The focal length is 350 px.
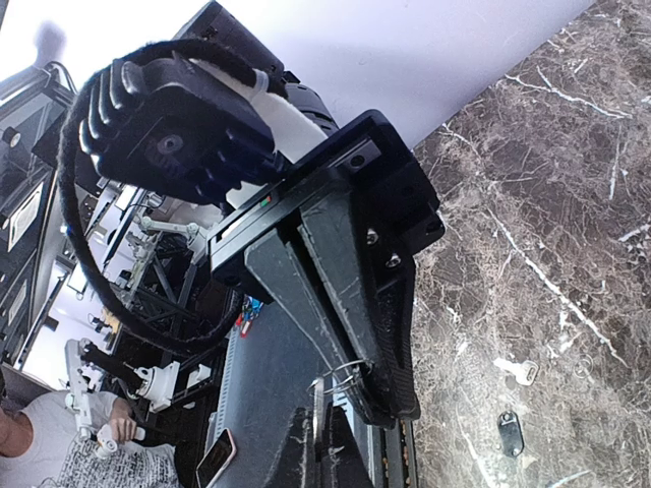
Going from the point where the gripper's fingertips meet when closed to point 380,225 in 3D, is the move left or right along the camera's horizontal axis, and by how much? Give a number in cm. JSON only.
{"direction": "right", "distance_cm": 2.7}

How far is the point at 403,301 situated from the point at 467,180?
42.5cm

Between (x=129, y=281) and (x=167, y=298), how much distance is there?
0.462 metres

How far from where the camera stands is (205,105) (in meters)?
0.079

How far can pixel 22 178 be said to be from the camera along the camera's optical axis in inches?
134.41

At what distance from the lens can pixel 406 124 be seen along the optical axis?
2.224 ft

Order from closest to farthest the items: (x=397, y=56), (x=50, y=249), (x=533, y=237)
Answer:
(x=533, y=237) → (x=397, y=56) → (x=50, y=249)

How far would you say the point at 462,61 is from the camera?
0.580 meters

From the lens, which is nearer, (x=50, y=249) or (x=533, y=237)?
(x=533, y=237)

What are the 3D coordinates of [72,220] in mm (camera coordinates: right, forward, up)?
(-79, 94, 8)

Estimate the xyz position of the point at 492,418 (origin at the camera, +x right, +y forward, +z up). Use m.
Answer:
(0.179, 0.291, -0.175)

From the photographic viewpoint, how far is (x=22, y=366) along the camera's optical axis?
84.38 inches

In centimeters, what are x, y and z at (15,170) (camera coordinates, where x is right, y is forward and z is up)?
(-377.0, 318.6, 93.6)

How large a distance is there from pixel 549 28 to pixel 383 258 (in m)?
0.725

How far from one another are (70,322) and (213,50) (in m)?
3.745

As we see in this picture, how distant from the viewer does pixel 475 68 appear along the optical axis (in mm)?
585

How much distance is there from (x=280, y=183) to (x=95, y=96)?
0.275 feet

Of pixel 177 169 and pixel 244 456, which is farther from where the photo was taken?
pixel 244 456

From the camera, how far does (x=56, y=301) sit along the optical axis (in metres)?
2.782

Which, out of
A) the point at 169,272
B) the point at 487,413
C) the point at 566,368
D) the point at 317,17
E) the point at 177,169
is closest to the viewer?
the point at 177,169

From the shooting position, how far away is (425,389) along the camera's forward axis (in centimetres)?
37.4

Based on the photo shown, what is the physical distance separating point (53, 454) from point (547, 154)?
1.241m

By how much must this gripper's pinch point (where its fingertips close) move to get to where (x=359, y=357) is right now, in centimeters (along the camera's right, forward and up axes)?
(1.4, 1.3, 1.6)

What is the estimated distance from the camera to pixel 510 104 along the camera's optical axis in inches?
19.39

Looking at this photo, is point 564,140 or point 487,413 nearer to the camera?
point 487,413

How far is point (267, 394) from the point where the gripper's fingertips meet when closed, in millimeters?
569

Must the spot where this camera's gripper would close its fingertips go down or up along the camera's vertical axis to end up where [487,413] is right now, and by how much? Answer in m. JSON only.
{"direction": "down", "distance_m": 0.121}
